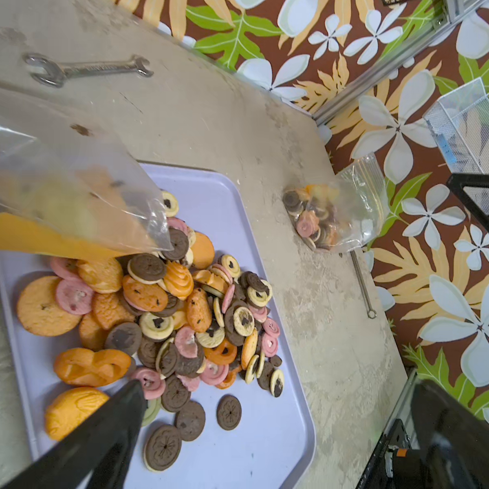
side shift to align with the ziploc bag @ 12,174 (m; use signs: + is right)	-0.141
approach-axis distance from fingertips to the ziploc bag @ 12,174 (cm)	8.1
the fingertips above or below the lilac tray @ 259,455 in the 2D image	above
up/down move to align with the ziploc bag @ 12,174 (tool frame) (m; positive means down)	-0.053
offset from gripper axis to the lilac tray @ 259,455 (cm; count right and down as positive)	(-2.4, 25.1)
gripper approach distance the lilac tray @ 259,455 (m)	0.110
